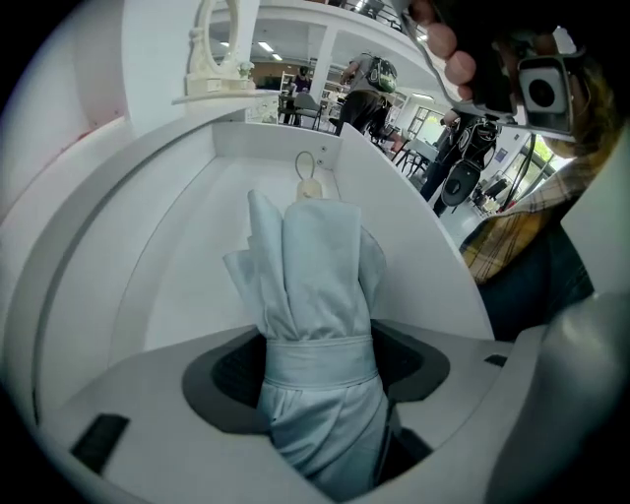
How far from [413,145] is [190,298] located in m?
3.31

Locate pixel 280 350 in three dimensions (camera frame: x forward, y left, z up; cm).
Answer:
(7.9, 2.1, -6.0)

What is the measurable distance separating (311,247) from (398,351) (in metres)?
0.08

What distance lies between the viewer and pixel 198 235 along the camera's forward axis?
0.529ft

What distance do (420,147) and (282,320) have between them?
10.690 ft

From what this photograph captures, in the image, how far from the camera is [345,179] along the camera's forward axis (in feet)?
0.83

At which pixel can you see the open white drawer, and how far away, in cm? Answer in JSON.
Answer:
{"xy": [198, 235], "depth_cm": 16.1}

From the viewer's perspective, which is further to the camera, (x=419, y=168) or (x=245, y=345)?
(x=419, y=168)

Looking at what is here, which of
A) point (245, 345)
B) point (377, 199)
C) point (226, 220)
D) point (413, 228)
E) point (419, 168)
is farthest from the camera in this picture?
point (419, 168)

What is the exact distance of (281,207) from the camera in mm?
219

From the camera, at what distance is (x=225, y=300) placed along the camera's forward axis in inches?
5.19

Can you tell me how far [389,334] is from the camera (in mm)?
78

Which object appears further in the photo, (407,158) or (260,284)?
(407,158)

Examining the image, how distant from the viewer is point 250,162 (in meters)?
0.28

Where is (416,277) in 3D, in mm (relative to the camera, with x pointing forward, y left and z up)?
(100, -77, -19)

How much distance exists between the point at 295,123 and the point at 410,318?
377.6 cm

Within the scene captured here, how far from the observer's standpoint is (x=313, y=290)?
85 millimetres

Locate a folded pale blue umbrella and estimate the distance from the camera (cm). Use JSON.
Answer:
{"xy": [315, 284], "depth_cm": 8.6}

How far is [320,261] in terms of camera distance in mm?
89
